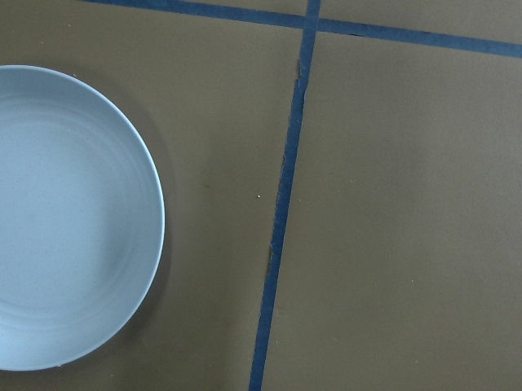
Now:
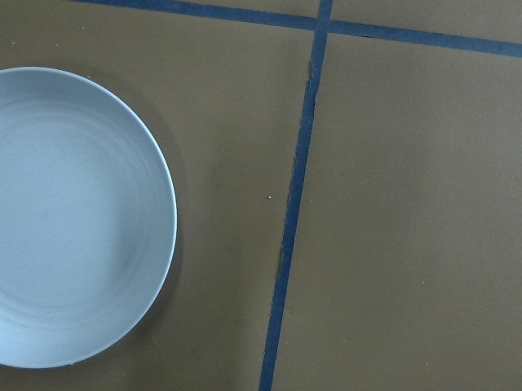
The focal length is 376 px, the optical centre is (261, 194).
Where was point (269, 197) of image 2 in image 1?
[258, 196]
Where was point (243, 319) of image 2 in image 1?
[232, 319]
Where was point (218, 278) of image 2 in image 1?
[208, 278]
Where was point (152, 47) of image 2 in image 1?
[139, 46]
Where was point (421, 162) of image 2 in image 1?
[409, 161]
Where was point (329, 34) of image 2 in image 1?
[317, 33]
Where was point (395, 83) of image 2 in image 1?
[383, 82]
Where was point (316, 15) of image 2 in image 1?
[304, 14]
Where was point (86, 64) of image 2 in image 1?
[72, 63]
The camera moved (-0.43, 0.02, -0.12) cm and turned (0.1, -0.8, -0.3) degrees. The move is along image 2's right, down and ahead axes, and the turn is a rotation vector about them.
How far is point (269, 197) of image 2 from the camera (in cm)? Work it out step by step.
Same point in image 1: (258, 196)
Lens distortion: small
Corrected for the turn = (258, 196) rotated by (-0.1, 0.8, 0.3) degrees = (263, 197)
Parallax in x = 263 - 269 = -6 px, too small to triangulate
Estimated depth ≈ 29.9 cm
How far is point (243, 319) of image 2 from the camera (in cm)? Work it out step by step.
Same point in image 1: (232, 319)
Lens distortion: small
Corrected for the turn = (232, 319) rotated by (-0.1, 0.8, 0.3) degrees = (237, 319)
Parallax in x = 237 - 243 = -6 px, too small to triangulate
Estimated depth ≈ 30.1 cm
